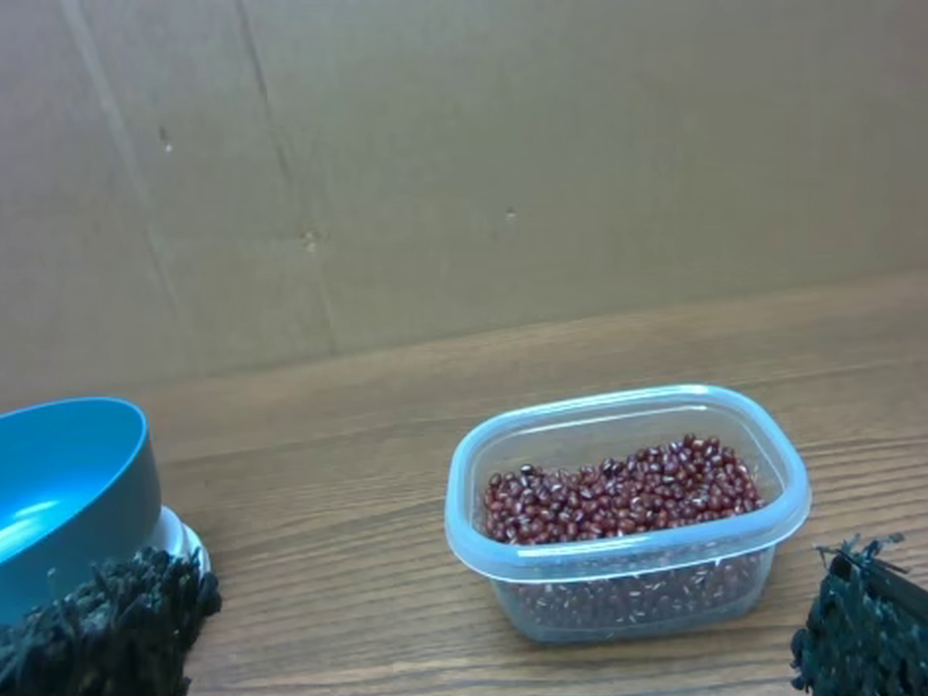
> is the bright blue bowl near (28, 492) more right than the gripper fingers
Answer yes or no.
No.
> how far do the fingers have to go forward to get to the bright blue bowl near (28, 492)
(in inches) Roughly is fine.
~9 in.
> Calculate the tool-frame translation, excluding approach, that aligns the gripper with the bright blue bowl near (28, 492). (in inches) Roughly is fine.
Left by 11 in, then down by 6 in.
